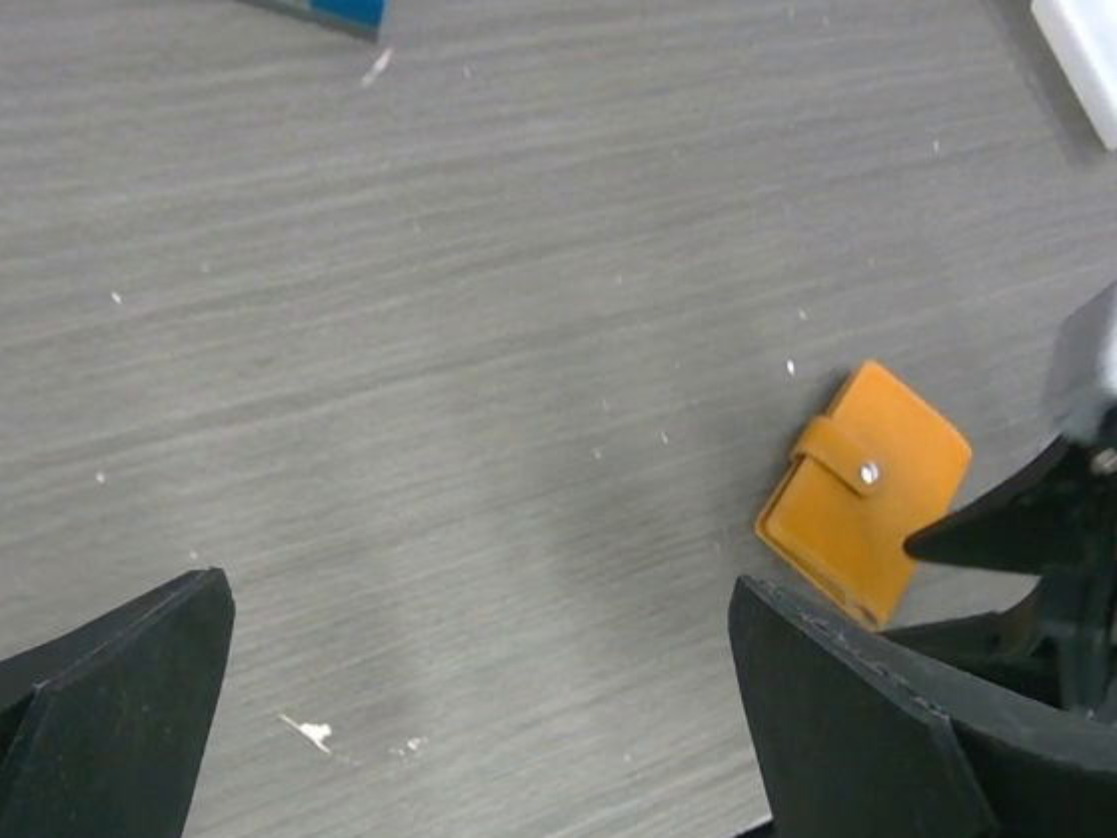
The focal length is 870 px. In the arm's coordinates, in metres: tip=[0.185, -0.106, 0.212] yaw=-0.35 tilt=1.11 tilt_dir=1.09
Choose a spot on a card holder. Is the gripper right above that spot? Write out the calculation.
Card holder: at (878, 469)
Where the gripper would land: (349, 639)
Gap right in the image ≈ 0.235 m
Gap up in the image ≈ 0.079 m
Image right, in the arm's axes = (cos(yaw), sin(yaw)) = (cos(-0.35), sin(-0.35)) = (0.939, -0.343)
Image up, in the arm's axes = (-sin(yaw), cos(yaw)) = (0.343, 0.939)
Move = gap right × image right + gap up × image up = 0.235 × (0.939, -0.343) + 0.079 × (0.343, 0.939) = (0.248, -0.006) m
New position = tip + move = (0.185, -0.106) + (0.248, -0.006) = (0.433, -0.112) m
Distance to move = √(0.248² + (-0.006)²) = 0.248 m
Lined up (within 0.02 m)? 0.248 ≥ 0.02, so no
